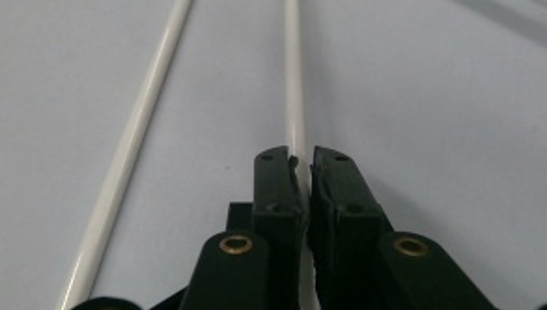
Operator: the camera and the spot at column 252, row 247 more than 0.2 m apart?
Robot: no
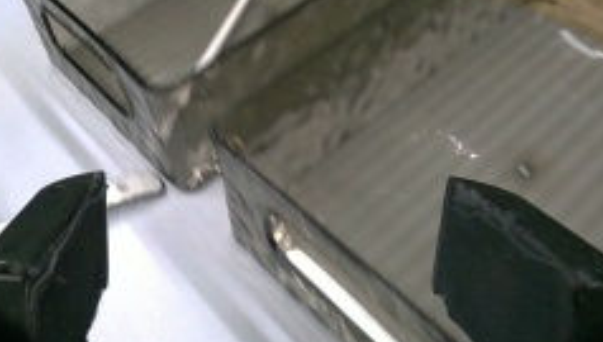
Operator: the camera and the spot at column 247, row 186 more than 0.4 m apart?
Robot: no
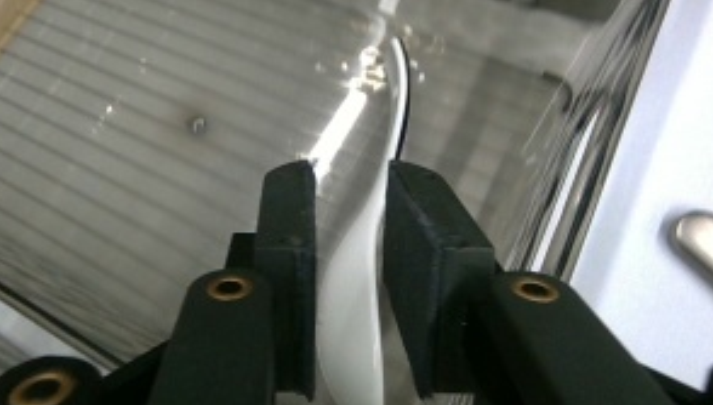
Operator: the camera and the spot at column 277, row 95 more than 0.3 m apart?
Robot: no
